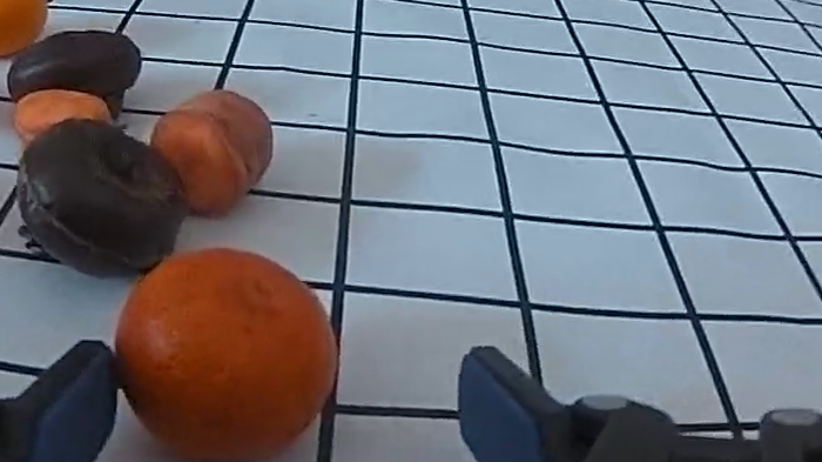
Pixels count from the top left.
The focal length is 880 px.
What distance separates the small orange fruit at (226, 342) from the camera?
Roughly 14.8 centimeters.
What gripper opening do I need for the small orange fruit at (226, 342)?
4.1 centimeters wide.
